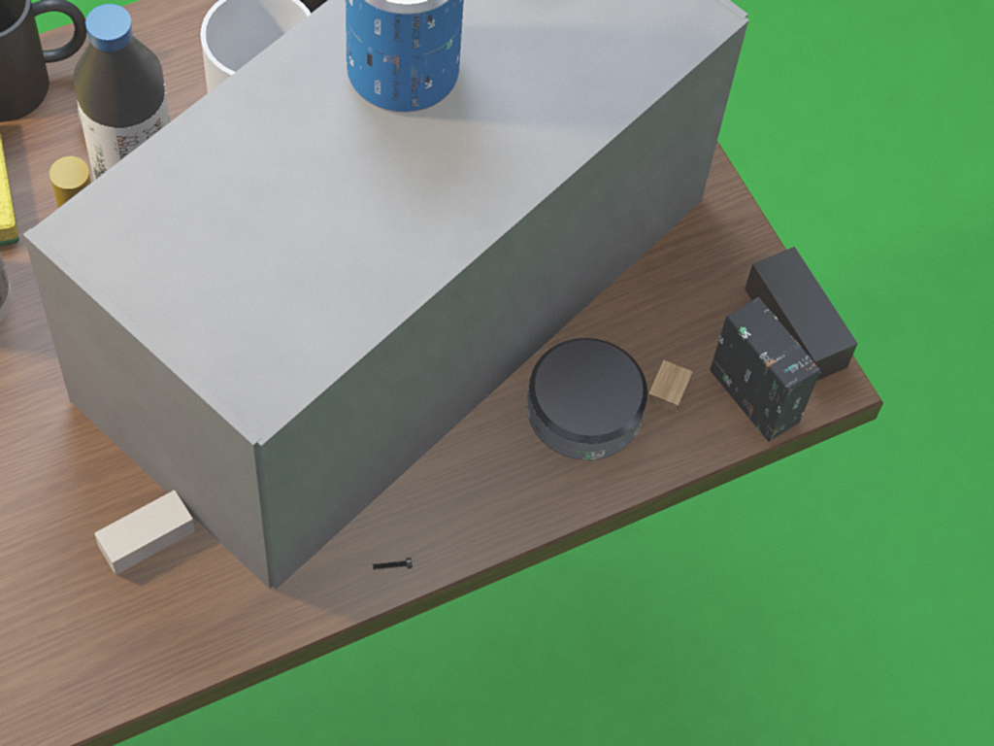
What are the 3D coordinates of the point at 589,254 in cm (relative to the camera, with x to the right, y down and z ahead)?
(6.6, -8.4, 143.9)

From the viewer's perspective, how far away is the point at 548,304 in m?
1.443

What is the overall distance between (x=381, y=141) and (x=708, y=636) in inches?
45.75

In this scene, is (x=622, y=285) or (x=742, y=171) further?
(x=742, y=171)

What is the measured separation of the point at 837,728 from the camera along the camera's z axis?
2.287 metres

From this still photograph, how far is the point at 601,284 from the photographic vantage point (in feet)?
4.946

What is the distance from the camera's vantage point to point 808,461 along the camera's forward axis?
8.021ft

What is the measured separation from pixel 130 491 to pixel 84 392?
0.077 m

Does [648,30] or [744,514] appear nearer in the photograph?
[648,30]

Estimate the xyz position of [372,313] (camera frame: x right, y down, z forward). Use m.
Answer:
(-0.077, -0.037, 1.247)

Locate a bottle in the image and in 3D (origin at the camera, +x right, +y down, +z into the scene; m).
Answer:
(117,89), at (-0.261, -0.195, 1.400)

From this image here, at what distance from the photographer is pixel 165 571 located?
4.581 feet

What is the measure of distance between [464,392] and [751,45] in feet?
4.714

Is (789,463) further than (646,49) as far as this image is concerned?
Yes

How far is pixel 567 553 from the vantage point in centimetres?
237.1

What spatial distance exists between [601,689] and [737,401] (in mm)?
882

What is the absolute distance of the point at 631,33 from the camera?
136.0cm

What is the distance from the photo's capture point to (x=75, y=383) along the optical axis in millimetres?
1409
